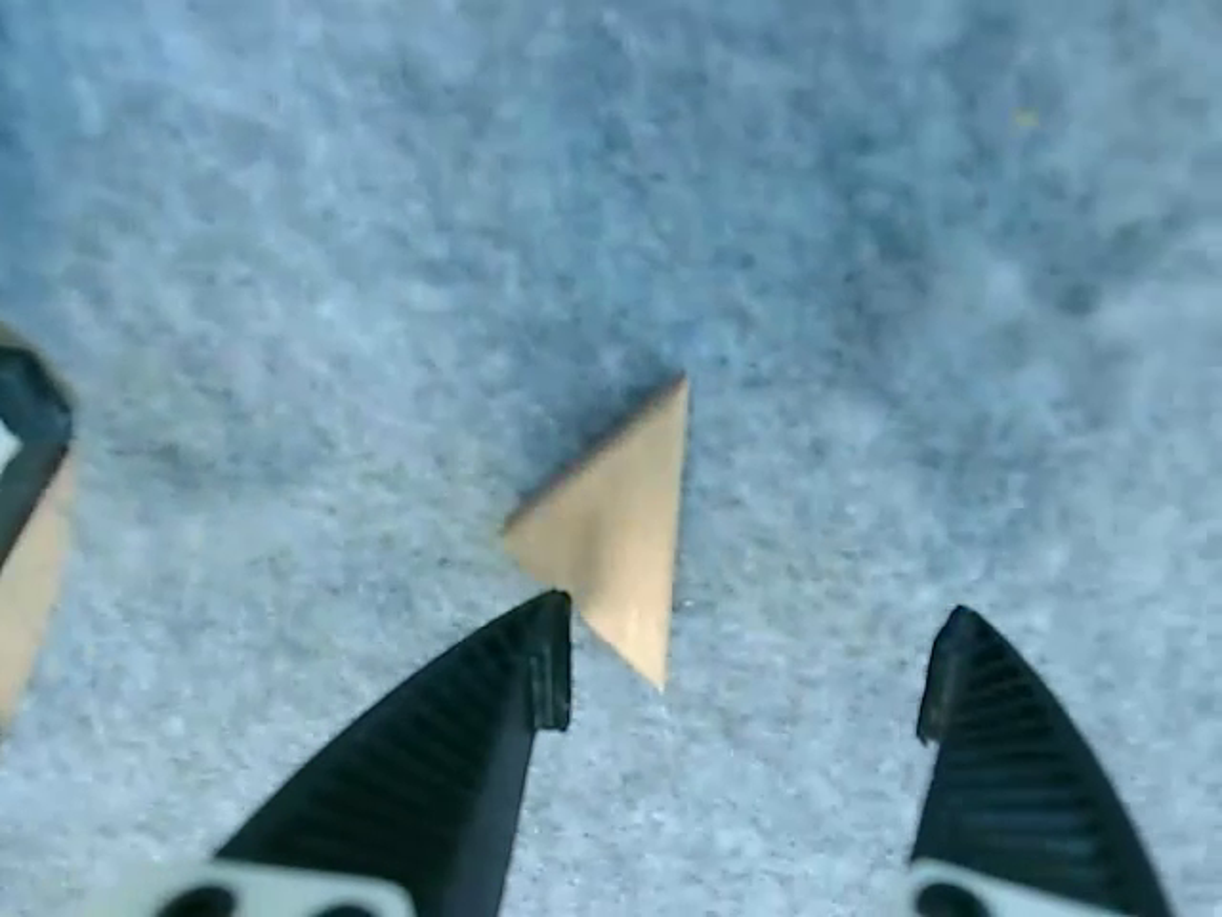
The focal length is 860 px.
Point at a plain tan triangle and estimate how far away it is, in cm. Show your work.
Pixel: (596, 535)
Edges: (510, 519), (677, 534)
Apparent size = √((677 − 510)² + (534 − 519)²) = 168 px
Physical size ≈ 2.3 cm
Distance = focal length × physical size ÷ apparent size = 860 × 2.3 ÷ 168 = 11.8 cm
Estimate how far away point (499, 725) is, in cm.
9.8
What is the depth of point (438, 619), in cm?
13.2
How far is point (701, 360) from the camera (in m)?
0.114
